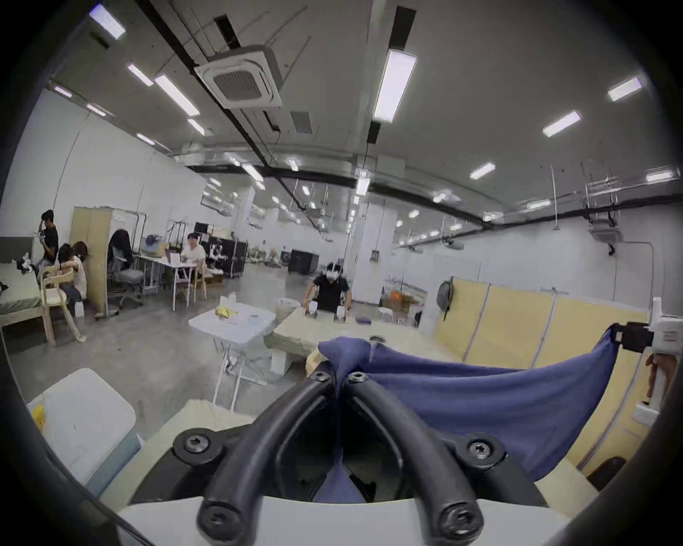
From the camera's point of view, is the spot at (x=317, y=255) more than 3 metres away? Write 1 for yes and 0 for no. 1
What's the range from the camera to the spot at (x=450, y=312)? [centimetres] 278.9 centimetres
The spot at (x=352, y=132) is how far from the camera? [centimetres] 516.4 centimetres
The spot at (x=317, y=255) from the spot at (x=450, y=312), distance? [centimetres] 630.9 centimetres
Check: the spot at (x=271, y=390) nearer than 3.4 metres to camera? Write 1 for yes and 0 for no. 1
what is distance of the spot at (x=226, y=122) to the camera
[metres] 4.662 metres
